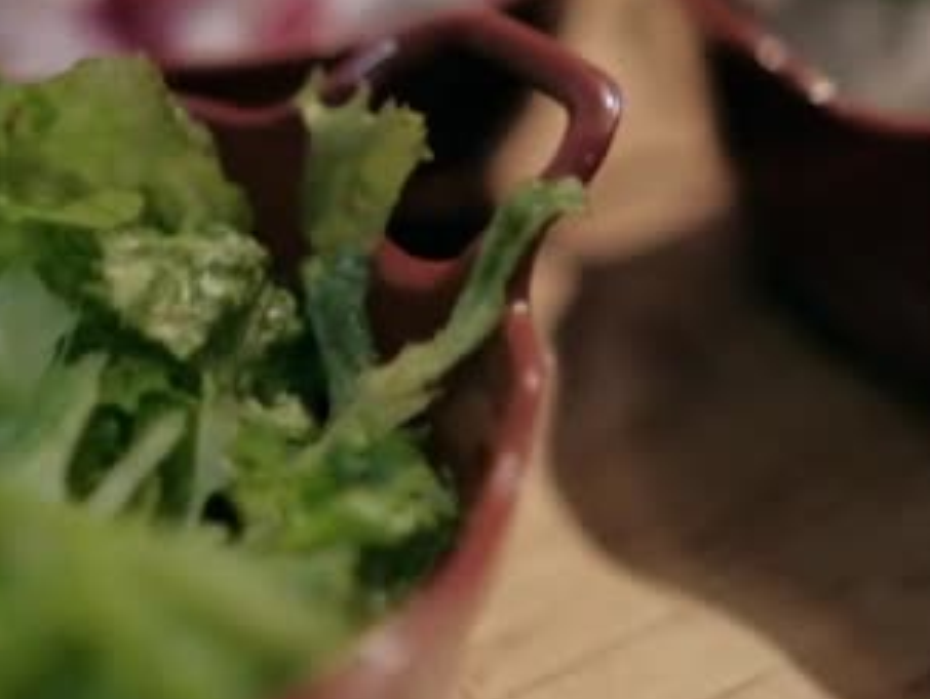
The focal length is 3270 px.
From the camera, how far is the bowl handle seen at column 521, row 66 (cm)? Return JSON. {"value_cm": 31.9}
